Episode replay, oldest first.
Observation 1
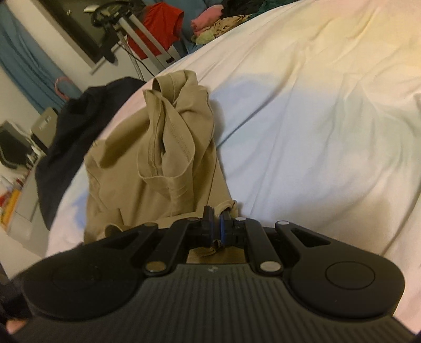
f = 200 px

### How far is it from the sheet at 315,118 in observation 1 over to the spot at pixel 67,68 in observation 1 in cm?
approximately 191.7 centimetres

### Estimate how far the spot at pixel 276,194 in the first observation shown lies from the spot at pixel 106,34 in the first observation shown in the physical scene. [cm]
approximately 181.6 centimetres

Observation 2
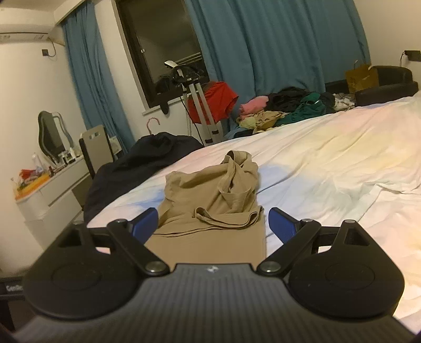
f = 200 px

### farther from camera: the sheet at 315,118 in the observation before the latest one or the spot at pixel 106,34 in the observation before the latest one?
the spot at pixel 106,34 in the observation before the latest one

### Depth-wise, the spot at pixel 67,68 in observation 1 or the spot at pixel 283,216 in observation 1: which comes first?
the spot at pixel 283,216 in observation 1

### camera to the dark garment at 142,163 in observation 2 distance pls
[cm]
approximately 66.2 centimetres

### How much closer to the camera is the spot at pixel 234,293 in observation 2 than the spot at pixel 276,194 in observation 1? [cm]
10.1 centimetres

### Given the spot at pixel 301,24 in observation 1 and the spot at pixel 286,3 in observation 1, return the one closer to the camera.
the spot at pixel 301,24 in observation 1

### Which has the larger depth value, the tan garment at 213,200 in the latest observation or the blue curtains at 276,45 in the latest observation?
the blue curtains

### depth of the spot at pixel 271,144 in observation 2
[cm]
approximately 59.3 centimetres

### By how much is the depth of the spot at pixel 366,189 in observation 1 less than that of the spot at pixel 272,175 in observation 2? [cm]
34.3 centimetres

